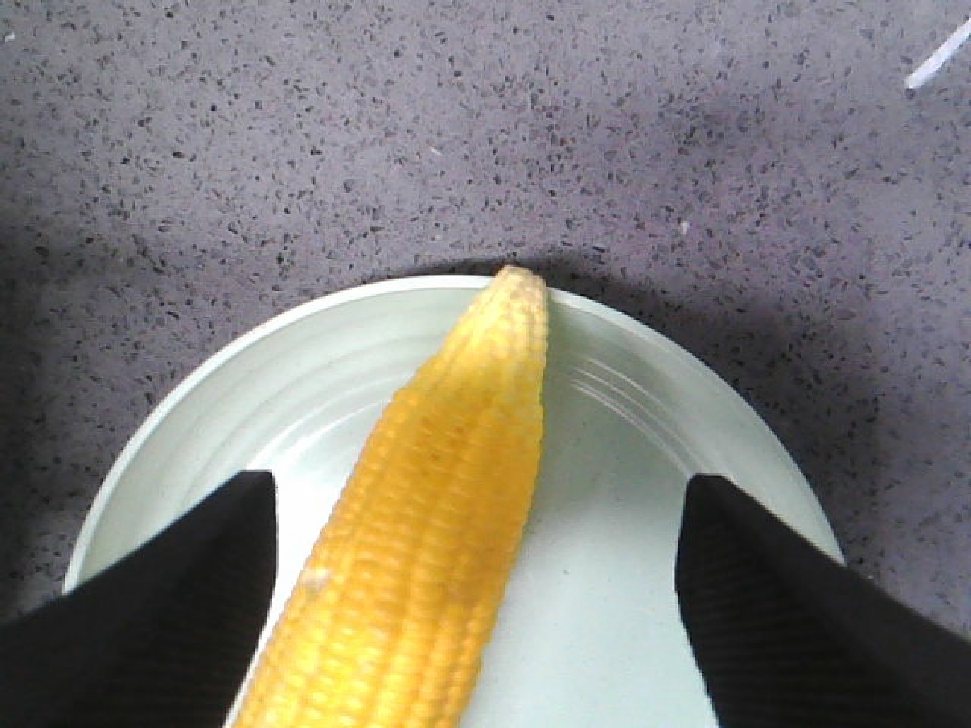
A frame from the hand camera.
<question>how much to move the arm left or right and up or down so it lines up with the corn
1) left 2 cm, down 3 cm
2) right 2 cm, down 3 cm
3) right 2 cm, up 3 cm
4) left 2 cm, up 3 cm</question>
<answer>1)</answer>
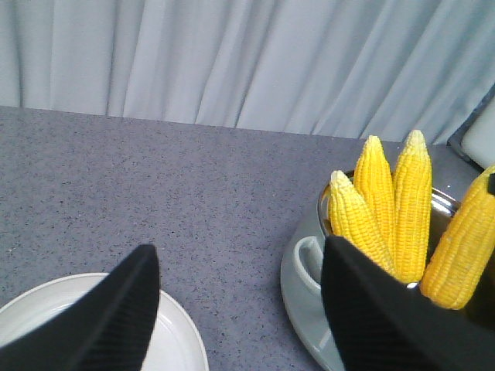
<question>how much to move the arm left or right and up or down so it lines up with the cream plate @ (175, 349)
1) left 6 cm, up 22 cm
2) right 6 cm, down 22 cm
3) left 6 cm, down 22 cm
4) right 6 cm, up 22 cm</question>
<answer>3)</answer>
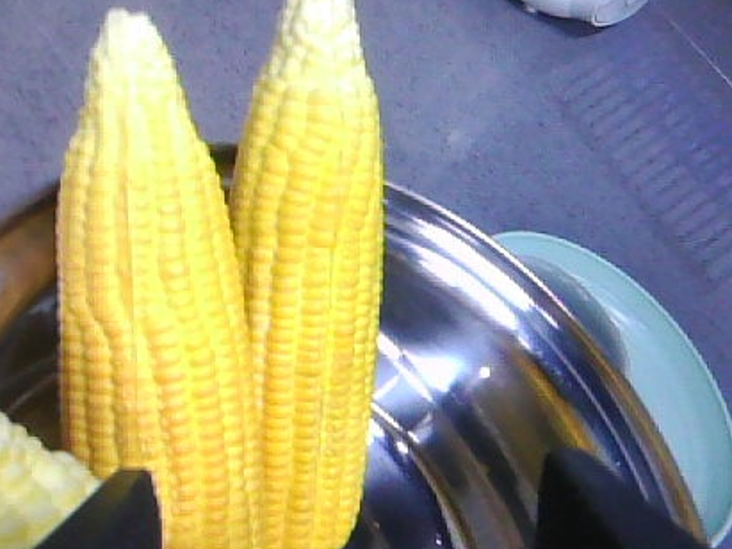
<question>how much to move the arm left or right and up or down so it lines up with the corn @ (307, 198)</question>
<answer>left 1 cm, up 1 cm</answer>
